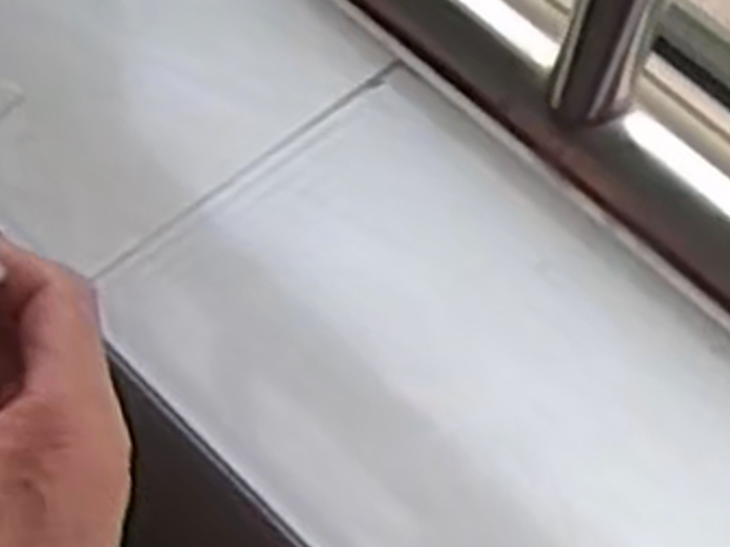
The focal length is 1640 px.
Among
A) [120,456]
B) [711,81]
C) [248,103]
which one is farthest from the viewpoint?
[248,103]

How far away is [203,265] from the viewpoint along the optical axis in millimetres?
561

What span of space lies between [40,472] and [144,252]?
7.80 inches

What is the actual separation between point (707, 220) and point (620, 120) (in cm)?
3.4

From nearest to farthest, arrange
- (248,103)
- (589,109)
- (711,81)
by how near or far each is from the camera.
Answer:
(589,109), (711,81), (248,103)

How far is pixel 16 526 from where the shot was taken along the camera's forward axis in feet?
1.190

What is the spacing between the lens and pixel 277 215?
1.852 ft

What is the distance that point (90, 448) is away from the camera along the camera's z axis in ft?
1.235

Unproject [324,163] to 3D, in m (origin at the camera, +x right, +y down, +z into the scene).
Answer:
(-0.014, -0.038, 0.572)

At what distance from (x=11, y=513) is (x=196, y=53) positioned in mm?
268

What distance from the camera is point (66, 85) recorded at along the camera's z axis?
59.6 cm

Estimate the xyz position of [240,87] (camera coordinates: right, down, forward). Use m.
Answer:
(-0.045, -0.067, 0.592)

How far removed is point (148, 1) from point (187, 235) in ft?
0.330

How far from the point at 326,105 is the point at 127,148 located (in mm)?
77

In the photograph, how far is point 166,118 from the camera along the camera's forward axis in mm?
596

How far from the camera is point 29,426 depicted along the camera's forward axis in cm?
37.6

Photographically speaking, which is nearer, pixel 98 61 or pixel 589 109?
pixel 589 109

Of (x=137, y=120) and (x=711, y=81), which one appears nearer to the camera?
(x=711, y=81)

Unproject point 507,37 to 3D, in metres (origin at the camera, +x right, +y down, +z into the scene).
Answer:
(0.038, -0.063, 0.443)

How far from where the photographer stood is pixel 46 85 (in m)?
0.597

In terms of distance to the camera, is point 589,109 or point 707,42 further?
point 707,42

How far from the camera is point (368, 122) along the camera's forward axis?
58.2 cm

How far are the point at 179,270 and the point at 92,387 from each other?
0.576ft
